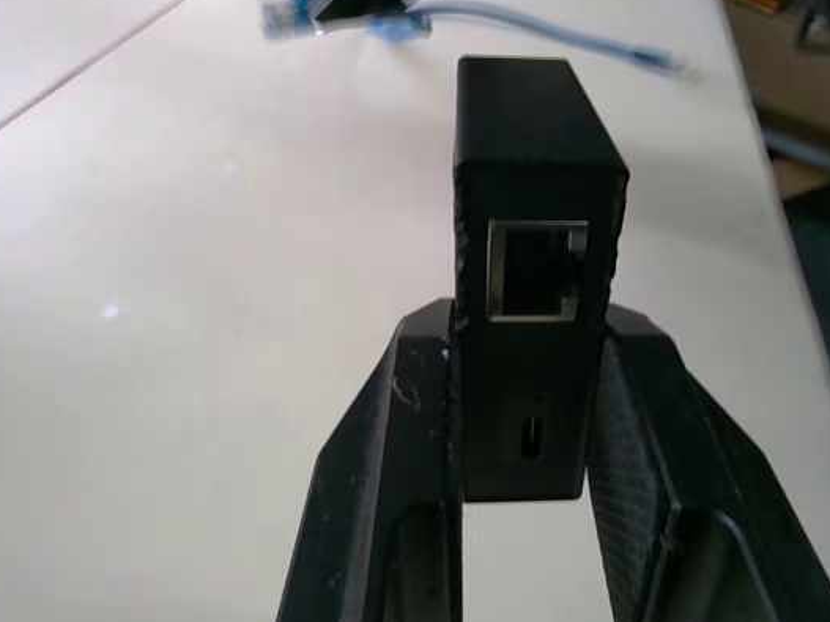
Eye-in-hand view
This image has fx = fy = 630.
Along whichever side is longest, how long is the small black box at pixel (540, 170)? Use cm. 7.2 cm
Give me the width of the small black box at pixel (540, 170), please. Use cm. 2.0 cm
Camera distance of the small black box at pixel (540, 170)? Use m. 0.076 m
